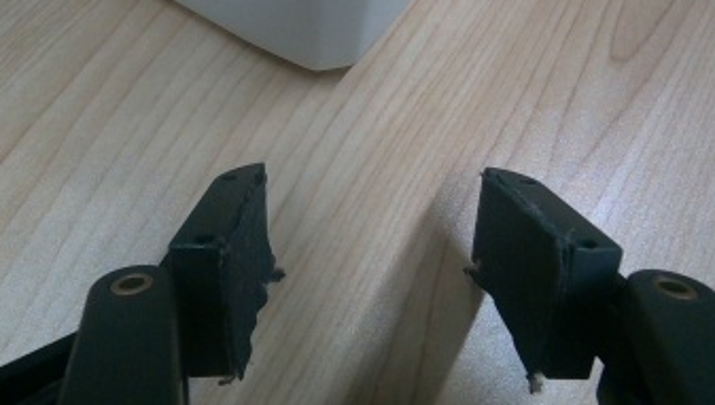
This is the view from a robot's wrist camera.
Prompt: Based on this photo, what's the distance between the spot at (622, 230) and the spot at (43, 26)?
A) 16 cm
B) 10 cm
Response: A) 16 cm

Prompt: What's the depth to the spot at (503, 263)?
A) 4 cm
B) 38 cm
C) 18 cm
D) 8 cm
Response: D) 8 cm

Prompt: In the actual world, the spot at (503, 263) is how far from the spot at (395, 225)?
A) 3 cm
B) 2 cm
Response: A) 3 cm

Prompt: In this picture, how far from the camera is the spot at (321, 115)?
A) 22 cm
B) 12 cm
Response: B) 12 cm

